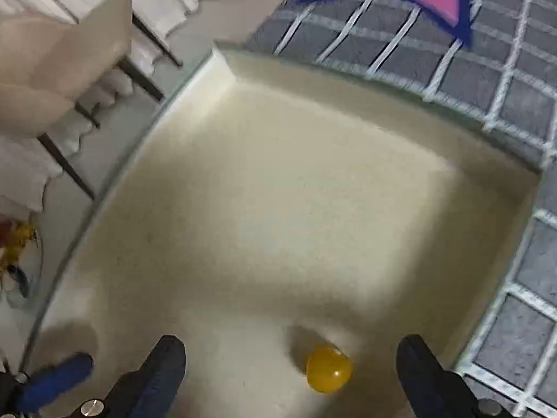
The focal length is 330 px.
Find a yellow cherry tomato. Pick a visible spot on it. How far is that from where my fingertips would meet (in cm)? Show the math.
Where the fingertips would meet: pixel (292, 345), depth: about 12.9 cm
Yellow cherry tomato: pixel (329, 366), depth: about 13.5 cm
Ahead = object depth - fingertip depth = 13.5 - 12.9 = 0.6 cm
Right of the fingertips: about 1.6 cm
Down from the fingertips: about 1.1 cm
Straight-line distance = sqrt(ahead^2 + right^2 + down^2) = sqrt(0.6^2 + 1.6^2 + 1.1^2) = 2.0 cm
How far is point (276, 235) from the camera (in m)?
0.172
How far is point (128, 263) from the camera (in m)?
0.199
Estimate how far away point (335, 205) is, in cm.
16.7
